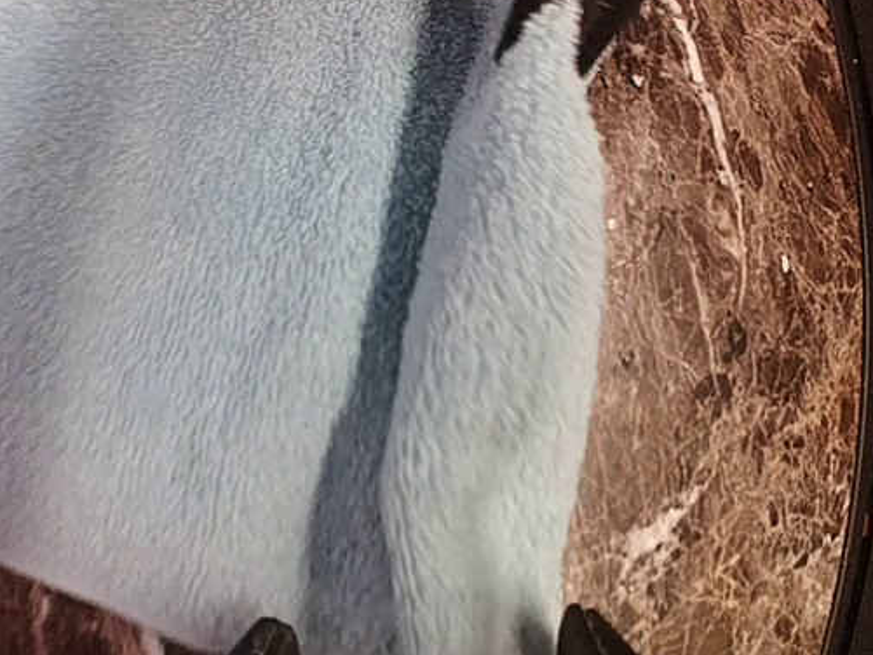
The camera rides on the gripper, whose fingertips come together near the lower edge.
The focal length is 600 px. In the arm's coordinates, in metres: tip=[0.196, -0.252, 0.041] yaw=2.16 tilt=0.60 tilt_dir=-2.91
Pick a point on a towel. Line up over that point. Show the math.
Towel: pixel (239, 246)
Going straight down, the gripper lands at: (429, 642)
Offset right in the image: about -0.033 m
Offset up in the image: about 0.074 m
Image right, in the arm's axes = (cos(yaw), sin(yaw)) = (cos(2.16), sin(2.16)) = (-0.556, 0.831)
Image up, in the arm's axes = (-sin(yaw), cos(yaw)) = (-0.831, -0.556)
Move = offset right * image right + offset up * image up = -0.033 * (-0.556, 0.831) + 0.074 * (-0.831, -0.556) = (-0.043, -0.069) m
Target = tip + move = (0.196, -0.252) + (-0.043, -0.069) = (0.153, -0.321) m
Distance to move = sqrt((-0.043)^2 + (-0.069)^2) = 0.081 m
Lined up before the move (within 0.02 m)? 0.081 >= 0.02, so no
